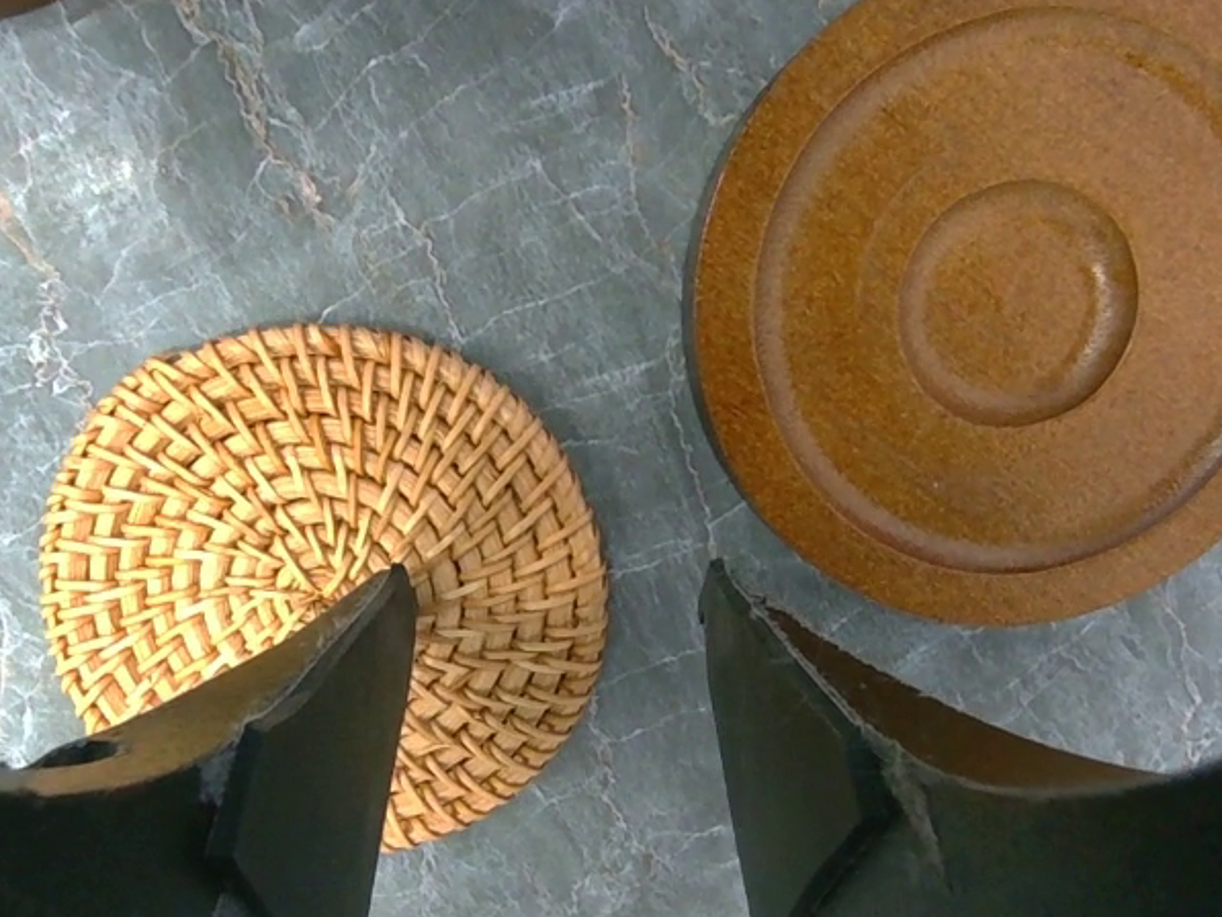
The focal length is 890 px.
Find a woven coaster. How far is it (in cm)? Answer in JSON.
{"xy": [295, 459], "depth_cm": 15.0}
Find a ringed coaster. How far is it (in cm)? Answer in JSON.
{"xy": [1018, 295], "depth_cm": 15.0}
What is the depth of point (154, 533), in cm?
15.1
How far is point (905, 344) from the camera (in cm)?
15.0
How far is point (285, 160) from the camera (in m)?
0.148
